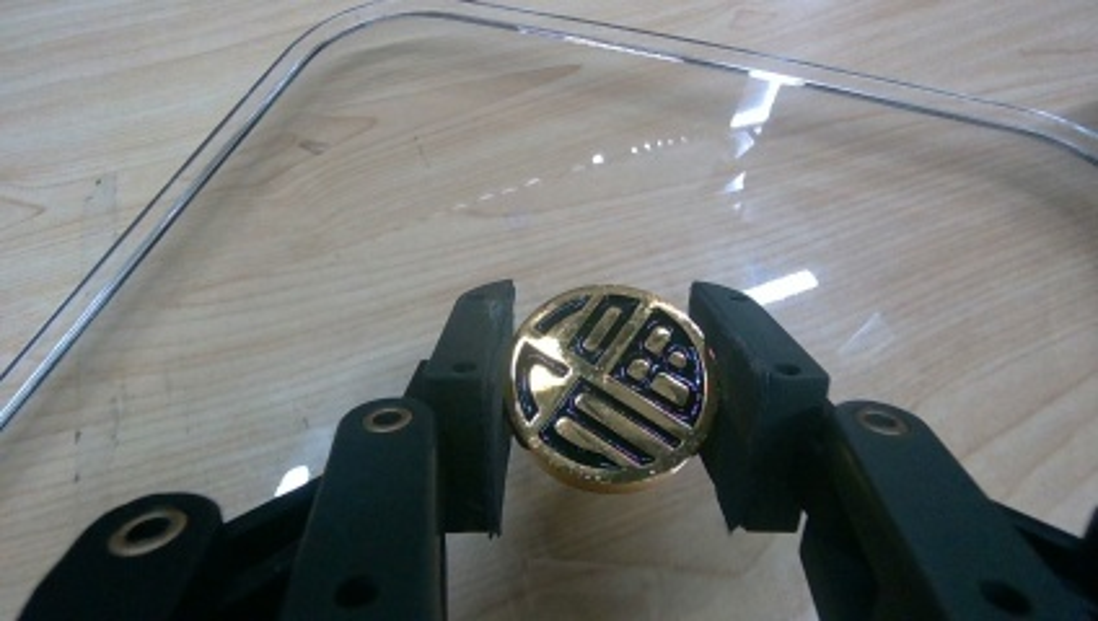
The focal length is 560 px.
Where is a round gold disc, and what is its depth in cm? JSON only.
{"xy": [612, 404], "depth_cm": 8.5}
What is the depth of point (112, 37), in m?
0.21
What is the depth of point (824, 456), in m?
0.07
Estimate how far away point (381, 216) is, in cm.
16.2
